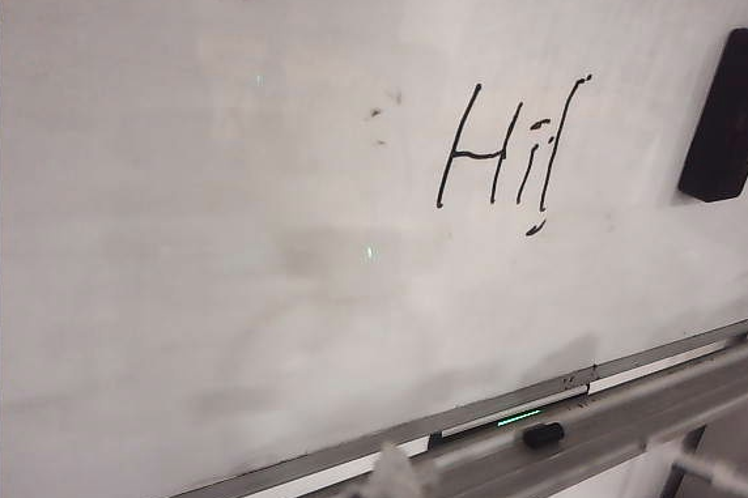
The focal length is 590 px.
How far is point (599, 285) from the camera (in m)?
0.493
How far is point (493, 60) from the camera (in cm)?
32.5
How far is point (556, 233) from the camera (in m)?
0.428
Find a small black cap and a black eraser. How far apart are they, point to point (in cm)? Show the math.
Small black cap: at (543, 435), depth ~ 50.2 cm
Black eraser: at (739, 114), depth ~ 44.4 cm
Difference across the image ~ 28.8 cm
Depth difference = 50.2 - 44.4 = 5.8 cm
Distance = sqrt(difference across the image**2 + depth difference**2) = sqrt(28.8**2 + 5.8**2) = 29.4 cm
